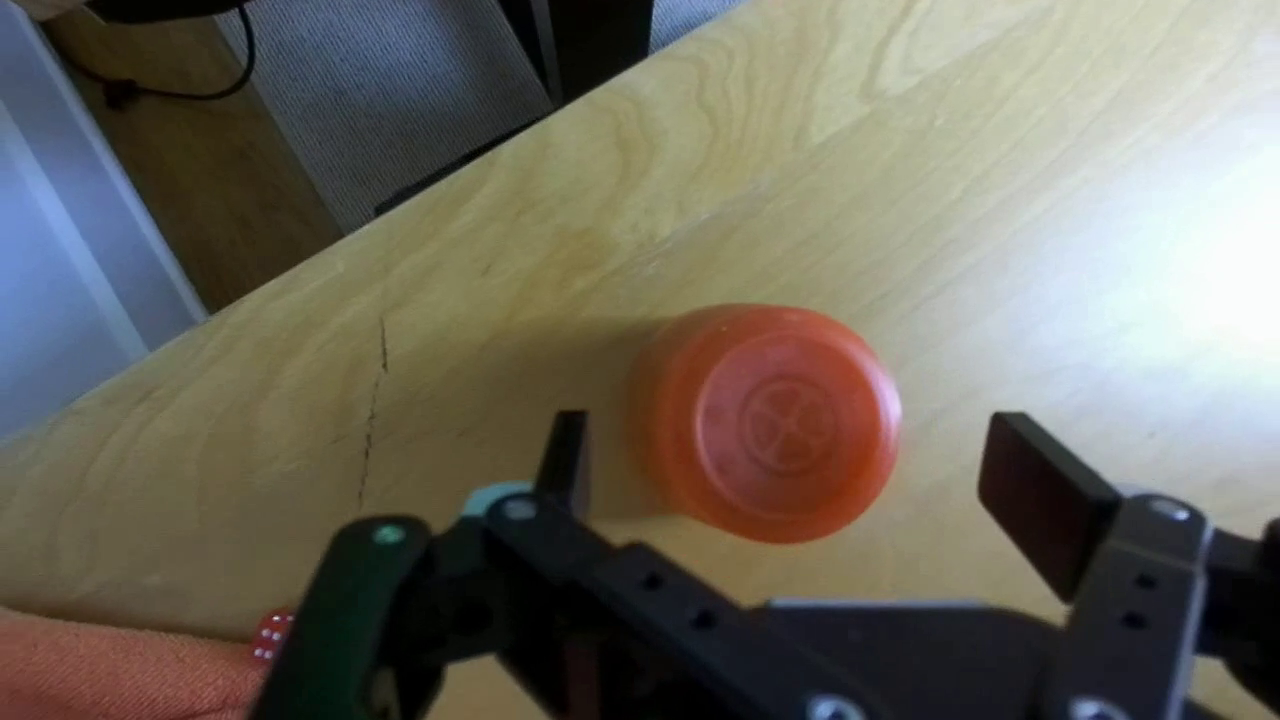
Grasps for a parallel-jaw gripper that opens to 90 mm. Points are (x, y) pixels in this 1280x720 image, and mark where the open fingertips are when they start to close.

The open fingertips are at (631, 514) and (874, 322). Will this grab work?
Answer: Yes

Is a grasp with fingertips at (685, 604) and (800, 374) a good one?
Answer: No

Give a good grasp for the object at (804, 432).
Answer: [[726, 558], [789, 280]]

